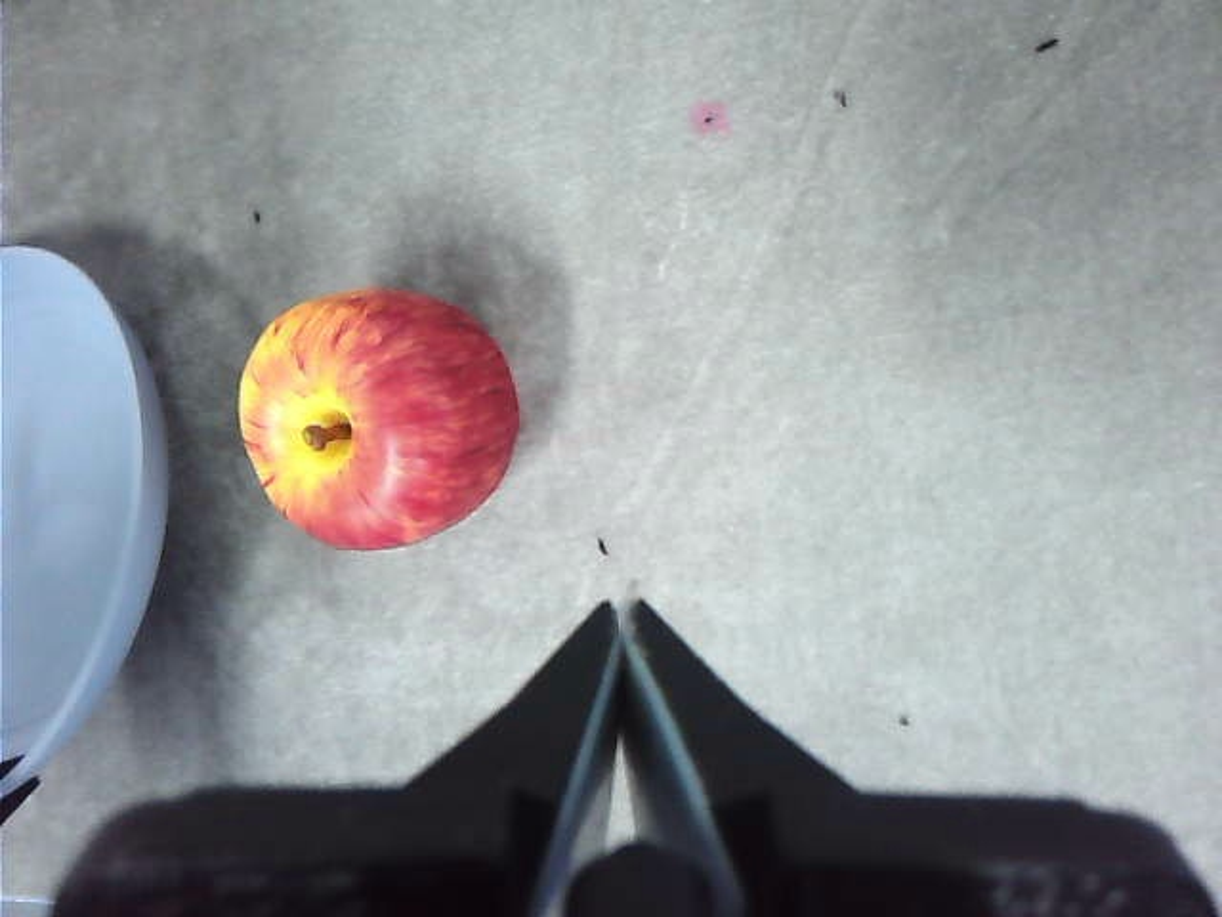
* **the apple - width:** 76 mm
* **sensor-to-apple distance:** 223 mm
